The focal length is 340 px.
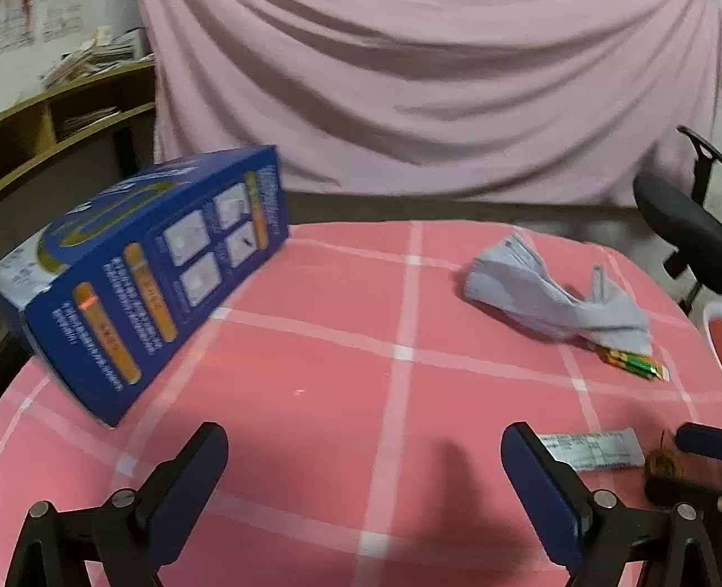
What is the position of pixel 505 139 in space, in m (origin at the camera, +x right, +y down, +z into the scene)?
(0.404, -0.447, 0.841)

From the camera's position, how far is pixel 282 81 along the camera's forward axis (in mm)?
794

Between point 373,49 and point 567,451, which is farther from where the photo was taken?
point 373,49

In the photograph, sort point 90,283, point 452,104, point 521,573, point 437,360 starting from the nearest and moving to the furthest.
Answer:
point 521,573 < point 90,283 < point 437,360 < point 452,104

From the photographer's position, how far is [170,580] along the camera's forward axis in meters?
0.073

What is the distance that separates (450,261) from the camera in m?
0.254

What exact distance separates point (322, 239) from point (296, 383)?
5.80 inches

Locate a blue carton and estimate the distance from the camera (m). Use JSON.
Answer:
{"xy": [136, 284], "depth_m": 0.128}

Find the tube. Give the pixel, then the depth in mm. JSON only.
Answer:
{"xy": [590, 449], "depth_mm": 119}

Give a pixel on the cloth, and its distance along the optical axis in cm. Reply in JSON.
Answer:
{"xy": [554, 289], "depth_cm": 18.1}

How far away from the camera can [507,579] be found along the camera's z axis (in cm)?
7.9

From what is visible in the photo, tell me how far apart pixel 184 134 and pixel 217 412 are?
39.14 inches

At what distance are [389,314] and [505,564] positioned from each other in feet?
0.472

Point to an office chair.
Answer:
(721, 222)

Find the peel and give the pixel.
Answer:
[663,470]

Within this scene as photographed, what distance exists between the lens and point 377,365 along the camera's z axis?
16.4 centimetres

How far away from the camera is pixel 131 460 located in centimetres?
10.8

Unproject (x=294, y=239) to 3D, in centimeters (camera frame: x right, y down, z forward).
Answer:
(-5.2, -4.3, 26.5)

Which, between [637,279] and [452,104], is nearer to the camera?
[637,279]

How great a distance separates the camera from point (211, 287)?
0.177 m

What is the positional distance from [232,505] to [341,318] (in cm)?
11.4

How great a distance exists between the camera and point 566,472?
0.218 ft
